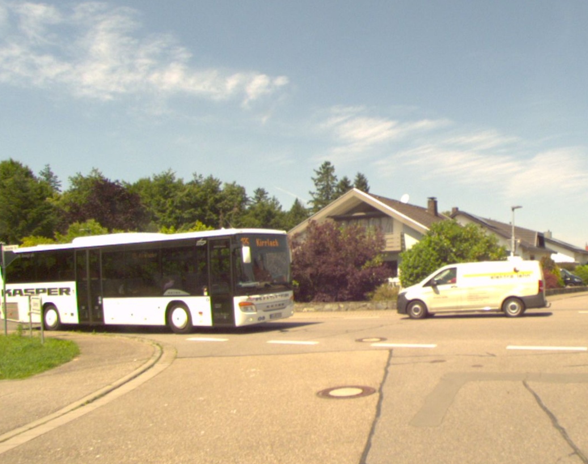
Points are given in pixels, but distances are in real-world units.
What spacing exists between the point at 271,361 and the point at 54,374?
13.5ft

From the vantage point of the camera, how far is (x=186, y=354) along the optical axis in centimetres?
1271

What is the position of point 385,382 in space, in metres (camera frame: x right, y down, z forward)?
(1.48, 2.33, 7.72)

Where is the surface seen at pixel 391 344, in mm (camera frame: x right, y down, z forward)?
(2428, 2678, 12010)

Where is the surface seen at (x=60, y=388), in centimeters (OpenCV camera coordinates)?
(-372, 266, 956)

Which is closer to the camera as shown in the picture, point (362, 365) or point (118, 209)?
point (362, 365)

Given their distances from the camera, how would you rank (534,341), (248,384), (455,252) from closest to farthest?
1. (248,384)
2. (534,341)
3. (455,252)

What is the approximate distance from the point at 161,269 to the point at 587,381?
16677 millimetres

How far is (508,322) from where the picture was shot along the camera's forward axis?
1488 cm

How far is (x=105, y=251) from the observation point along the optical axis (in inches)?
731

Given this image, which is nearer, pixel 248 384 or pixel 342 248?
pixel 248 384

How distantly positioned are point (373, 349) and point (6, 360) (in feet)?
26.6

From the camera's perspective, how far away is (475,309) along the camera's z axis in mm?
15762

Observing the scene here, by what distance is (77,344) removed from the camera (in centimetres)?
1641

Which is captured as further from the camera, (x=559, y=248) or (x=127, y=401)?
(x=559, y=248)

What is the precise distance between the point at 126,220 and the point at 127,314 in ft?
137

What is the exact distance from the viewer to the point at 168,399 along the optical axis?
7.96 meters

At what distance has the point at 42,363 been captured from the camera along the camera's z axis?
11.8 metres

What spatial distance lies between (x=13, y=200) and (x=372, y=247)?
53.8m

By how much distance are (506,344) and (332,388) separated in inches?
193

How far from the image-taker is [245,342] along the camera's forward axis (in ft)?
46.7

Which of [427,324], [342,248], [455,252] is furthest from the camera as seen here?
[455,252]

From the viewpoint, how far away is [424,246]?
30744 mm
